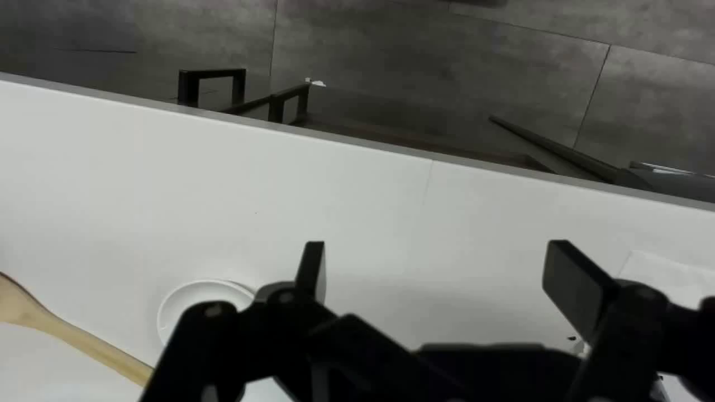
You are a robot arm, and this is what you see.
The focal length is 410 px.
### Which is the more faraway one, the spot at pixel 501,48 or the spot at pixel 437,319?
the spot at pixel 501,48

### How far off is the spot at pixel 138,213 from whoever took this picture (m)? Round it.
0.40 m

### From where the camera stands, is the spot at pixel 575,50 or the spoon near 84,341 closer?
the spoon near 84,341

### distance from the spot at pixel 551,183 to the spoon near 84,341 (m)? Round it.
0.51 m

